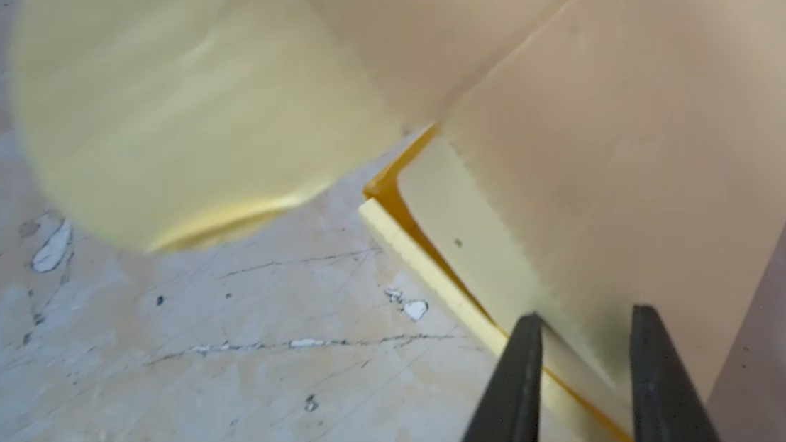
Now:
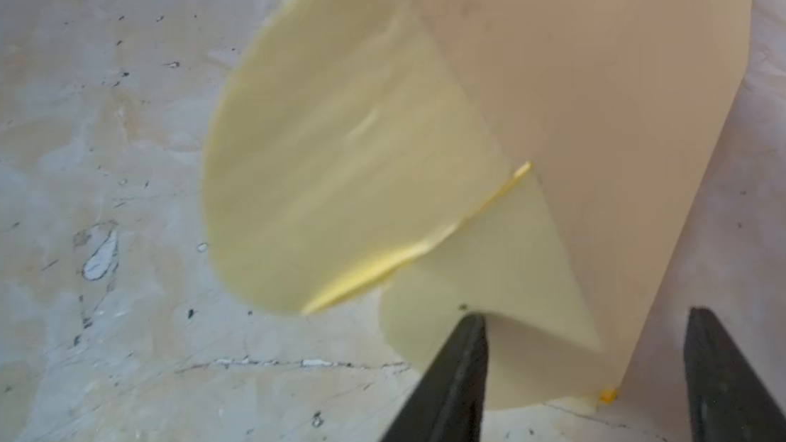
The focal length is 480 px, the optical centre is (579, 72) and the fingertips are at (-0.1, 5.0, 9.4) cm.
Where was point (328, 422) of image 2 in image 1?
[323, 405]
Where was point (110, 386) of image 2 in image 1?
[68, 385]
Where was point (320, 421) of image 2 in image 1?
[314, 404]
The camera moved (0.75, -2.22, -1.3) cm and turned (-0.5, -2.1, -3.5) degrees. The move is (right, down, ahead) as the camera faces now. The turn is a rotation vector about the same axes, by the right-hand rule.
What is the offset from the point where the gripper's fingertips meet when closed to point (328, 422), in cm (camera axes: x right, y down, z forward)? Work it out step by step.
Same point in image 1: (323, 405)
Lens distortion: small
With the camera's turn undone = (323, 405) rotated by (0.5, 2.1, 3.5) degrees = (327, 377)
Shift in y = 377 - 422 = -45 px
Pixels from centre = 377 - 72 = 305 px
Depth = (focal length * move down - pixels from centre * move ahead) / shift = (480 * (-2.22) - 305 * (-1.3)) / (-45) = (-1065.6 - (-396.5)) / (-45) = -669.1 / (-45) = 14.9 cm
Right of the camera: about -7.8 cm
Down from the camera: about 10.2 cm
From the fingertips = (right, down, depth) - fingertips = (-7.8, 10.2, 14.9) - (-0.1, 5.0, 9.4) = (-7.7, 5.2, 5.5) cm
Would the fingertips close on that exact spot? no
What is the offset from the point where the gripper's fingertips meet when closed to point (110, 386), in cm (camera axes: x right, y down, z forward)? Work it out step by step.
Same point in image 1: (68, 385)
Lens distortion: small
With the camera's turn undone = (68, 385) rotated by (0.5, 2.1, 3.5) degrees = (90, 338)
Shift in y = 338 - 386 = -48 px
Pixels from centre = 338 - 72 = 266 px
Depth = (focal length * move down - pixels from centre * move ahead) / shift = (480 * (-2.22) - 266 * (-1.3)) / (-48) = (-1065.6 - (-345.8)) / (-48) = -719.8 / (-48) = 15.0 cm
Right of the camera: about -14.8 cm
Down from the camera: about 9.2 cm
From the fingertips = (right, down, depth) - fingertips = (-14.8, 9.2, 15.0) - (-0.1, 5.0, 9.4) = (-14.7, 4.2, 5.6) cm
Would the fingertips close on that exact spot? no
